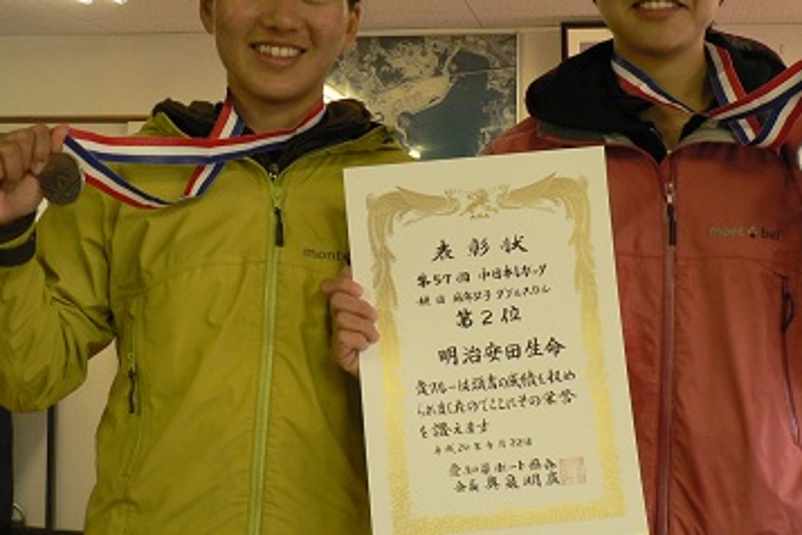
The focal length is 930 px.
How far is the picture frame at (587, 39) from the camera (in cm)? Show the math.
Edge pixels: (560, 36), (611, 36)
Real span ≈ 25.5 cm
Span in pixels = 611 - 560 = 51 px
Distance from the camera = focal length * real span / span in pixels = 930 * 25.5 / 51 = 465.0 cm
